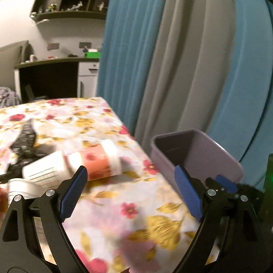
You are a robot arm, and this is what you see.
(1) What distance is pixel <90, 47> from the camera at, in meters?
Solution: Estimated at 1.375 meters.
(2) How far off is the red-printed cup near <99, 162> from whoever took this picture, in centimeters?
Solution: It's 19.5 centimeters away.
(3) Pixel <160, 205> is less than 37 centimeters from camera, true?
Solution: yes
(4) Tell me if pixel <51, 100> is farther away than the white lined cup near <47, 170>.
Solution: yes
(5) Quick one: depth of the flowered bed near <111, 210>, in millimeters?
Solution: 182 millimeters.
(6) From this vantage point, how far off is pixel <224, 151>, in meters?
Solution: Roughly 0.328 meters from the viewpoint.
